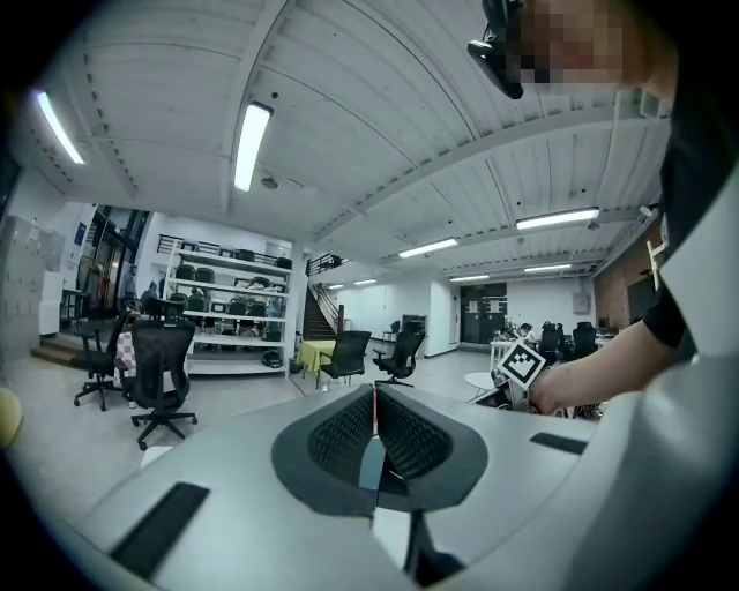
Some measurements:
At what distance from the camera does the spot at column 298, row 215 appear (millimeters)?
2933
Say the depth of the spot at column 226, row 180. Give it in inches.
63.0
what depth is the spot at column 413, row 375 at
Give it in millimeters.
3578
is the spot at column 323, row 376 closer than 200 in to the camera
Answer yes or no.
yes
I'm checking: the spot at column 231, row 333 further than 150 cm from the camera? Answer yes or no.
yes
